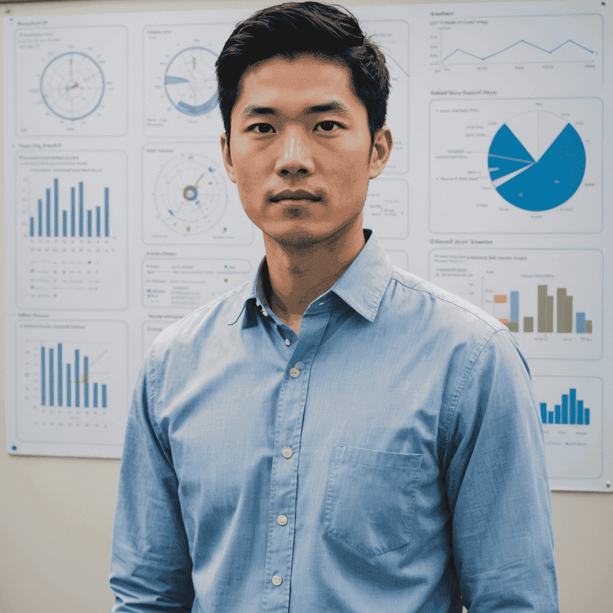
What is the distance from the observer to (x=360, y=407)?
0.80 metres

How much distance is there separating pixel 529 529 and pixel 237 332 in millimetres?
505

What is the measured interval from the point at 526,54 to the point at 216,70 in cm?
111

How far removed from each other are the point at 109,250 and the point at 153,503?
3.46 ft

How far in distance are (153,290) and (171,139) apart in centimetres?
46

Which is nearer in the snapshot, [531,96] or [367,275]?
[367,275]

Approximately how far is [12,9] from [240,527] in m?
1.80

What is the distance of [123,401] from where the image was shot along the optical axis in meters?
1.75

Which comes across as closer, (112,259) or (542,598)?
(542,598)

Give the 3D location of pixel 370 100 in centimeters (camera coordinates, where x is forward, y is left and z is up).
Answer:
(89, -10, 32)

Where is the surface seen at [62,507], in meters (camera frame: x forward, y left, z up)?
(1.77, 0.77, -0.63)

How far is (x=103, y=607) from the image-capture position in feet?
5.72

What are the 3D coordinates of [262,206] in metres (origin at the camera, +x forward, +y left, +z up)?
(0.83, 0.06, 0.14)

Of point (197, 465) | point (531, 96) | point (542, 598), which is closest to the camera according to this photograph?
point (542, 598)

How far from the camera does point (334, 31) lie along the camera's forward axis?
83cm

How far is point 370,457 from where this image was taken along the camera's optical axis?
76cm

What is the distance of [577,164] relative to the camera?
64.9 inches

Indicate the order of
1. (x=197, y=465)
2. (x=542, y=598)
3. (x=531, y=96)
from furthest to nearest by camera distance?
(x=531, y=96)
(x=197, y=465)
(x=542, y=598)

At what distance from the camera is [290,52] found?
0.84 m

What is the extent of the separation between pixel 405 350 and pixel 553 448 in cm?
105

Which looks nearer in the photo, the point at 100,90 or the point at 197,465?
the point at 197,465

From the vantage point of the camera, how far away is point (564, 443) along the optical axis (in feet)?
5.37

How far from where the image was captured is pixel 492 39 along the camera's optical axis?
1.66 m
